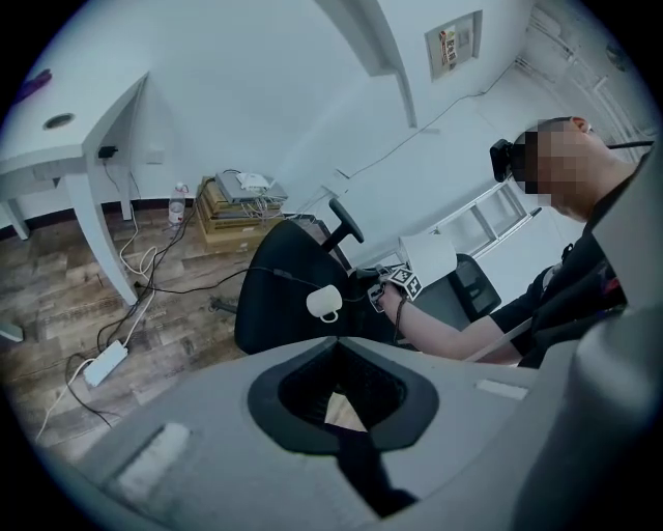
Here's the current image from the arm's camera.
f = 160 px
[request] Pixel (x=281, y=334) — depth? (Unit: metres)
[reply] 0.369 m
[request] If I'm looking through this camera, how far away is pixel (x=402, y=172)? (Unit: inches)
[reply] 47.8 in
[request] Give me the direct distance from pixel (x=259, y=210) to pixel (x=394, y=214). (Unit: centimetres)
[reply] 111.2 cm
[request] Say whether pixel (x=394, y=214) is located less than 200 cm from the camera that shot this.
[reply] Yep
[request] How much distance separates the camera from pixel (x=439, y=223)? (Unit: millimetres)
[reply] 1048 mm
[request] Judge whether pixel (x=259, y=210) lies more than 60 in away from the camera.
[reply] Nope
